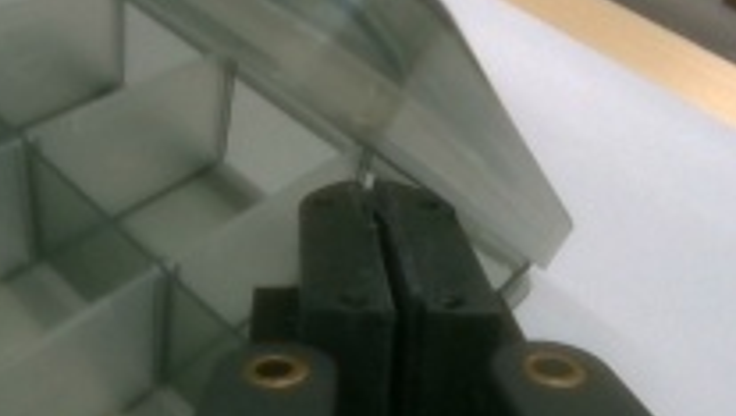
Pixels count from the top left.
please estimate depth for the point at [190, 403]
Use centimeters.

17.1cm.

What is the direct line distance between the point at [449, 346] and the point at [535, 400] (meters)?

0.012m.

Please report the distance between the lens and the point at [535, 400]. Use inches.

2.7in.

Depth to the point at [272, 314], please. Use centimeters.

8.4cm.

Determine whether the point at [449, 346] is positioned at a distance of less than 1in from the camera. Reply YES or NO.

NO.

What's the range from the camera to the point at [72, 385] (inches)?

5.7in.

